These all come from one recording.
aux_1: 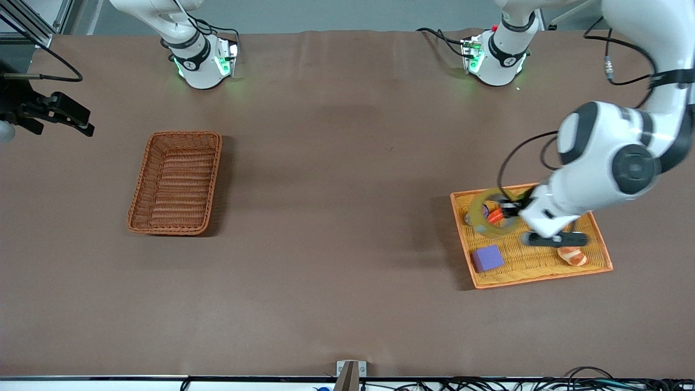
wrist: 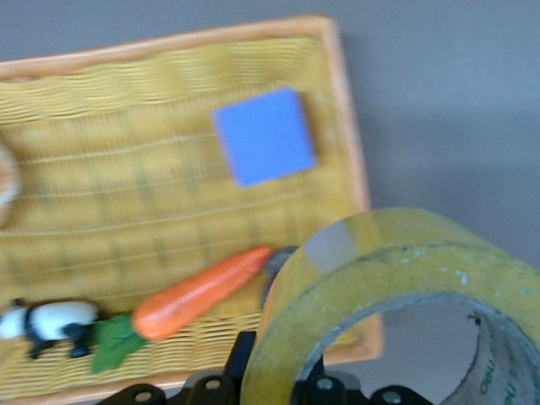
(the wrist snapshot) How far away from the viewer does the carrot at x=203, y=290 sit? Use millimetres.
360mm
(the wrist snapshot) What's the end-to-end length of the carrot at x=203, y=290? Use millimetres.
144mm
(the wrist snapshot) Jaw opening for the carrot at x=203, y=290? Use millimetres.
35mm
